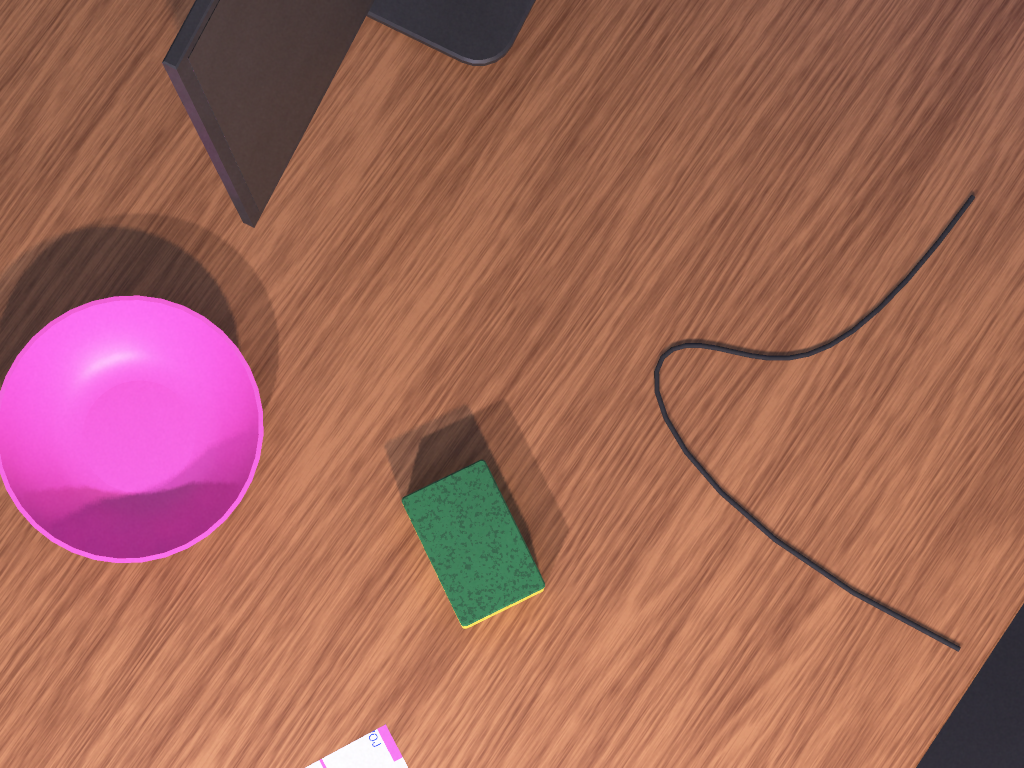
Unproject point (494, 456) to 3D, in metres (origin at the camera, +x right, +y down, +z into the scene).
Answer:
(-0.012, 0.048, 1.535)

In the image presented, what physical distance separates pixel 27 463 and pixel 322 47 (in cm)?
34.1

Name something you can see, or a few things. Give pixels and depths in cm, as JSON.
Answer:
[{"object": "sponge", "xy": [473, 544], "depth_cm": 148.8}]

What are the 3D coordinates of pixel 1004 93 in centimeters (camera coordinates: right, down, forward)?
(33.4, -19.7, 157.3)

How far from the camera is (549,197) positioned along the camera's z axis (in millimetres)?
1561

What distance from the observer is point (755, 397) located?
154.1cm

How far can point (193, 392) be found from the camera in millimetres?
1535

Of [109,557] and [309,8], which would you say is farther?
[109,557]

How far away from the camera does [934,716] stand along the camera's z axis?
4.957 ft

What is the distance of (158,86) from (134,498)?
28.1cm

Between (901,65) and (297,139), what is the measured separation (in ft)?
1.380

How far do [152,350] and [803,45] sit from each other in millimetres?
485

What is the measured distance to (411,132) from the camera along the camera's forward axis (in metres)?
1.567

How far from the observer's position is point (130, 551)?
1.489 meters

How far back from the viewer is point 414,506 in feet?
4.894

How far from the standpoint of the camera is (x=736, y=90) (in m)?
1.573

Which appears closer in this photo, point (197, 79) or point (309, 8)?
point (197, 79)

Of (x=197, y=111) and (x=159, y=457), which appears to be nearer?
(x=197, y=111)
